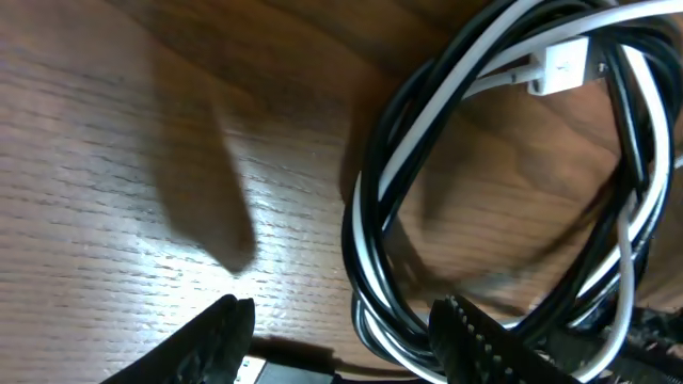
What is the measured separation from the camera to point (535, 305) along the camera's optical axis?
149mm

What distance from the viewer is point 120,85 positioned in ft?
0.25

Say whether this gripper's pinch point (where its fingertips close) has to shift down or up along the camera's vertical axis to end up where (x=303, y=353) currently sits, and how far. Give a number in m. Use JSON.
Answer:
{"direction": "down", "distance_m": 0.026}

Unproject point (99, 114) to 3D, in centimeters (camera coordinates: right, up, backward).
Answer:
(-5.4, 1.7, -7.7)

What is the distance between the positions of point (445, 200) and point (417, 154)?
28 millimetres

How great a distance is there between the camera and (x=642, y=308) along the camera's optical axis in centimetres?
13.6

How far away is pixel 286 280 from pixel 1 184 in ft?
0.24

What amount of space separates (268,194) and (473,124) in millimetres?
62

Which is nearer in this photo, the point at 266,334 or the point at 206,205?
the point at 206,205

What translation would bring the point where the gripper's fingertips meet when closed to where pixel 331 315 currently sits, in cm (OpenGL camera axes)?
(-0.3, -1.0, -2.7)

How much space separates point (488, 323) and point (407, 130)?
0.161ft

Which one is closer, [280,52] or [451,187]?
[280,52]

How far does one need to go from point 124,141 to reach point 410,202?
78 mm

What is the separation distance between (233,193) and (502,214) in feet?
0.29

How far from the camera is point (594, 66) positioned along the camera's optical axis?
100 mm

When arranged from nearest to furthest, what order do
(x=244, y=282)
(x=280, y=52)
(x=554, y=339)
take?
(x=280, y=52) < (x=244, y=282) < (x=554, y=339)

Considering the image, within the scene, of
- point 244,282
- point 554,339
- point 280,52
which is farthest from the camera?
point 554,339

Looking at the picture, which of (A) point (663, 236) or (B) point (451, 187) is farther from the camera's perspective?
(A) point (663, 236)

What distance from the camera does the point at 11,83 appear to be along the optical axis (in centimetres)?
7.0

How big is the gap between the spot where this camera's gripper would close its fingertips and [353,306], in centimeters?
2.4

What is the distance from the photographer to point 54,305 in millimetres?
95

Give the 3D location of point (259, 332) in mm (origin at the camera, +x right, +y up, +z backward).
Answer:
(-29, -48, -117)

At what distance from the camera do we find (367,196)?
0.09 metres

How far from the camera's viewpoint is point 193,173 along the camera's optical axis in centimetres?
8.8

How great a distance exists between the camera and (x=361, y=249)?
3.73 inches

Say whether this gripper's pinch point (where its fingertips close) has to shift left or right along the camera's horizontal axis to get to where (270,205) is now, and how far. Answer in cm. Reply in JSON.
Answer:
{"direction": "left", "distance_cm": 1.9}

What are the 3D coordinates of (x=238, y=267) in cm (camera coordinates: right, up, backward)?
(-3.2, -2.2, -10.4)
